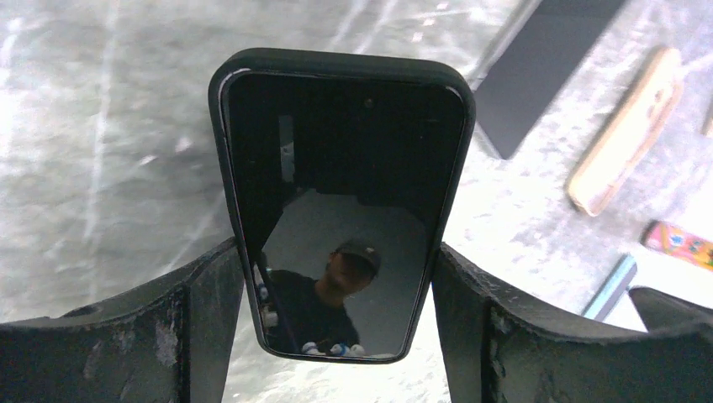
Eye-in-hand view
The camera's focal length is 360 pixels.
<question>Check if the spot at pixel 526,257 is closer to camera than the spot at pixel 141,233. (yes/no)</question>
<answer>no</answer>
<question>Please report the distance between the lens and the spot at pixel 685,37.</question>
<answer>33.7 cm</answer>
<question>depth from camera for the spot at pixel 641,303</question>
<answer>26.0 cm</answer>
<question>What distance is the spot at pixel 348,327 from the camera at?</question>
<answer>16.0 cm</answer>
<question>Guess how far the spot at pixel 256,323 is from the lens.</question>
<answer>16.3 cm</answer>
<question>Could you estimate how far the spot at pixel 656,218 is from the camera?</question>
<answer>53.4 cm</answer>
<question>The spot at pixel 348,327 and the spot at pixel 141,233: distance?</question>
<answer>9.3 cm</answer>
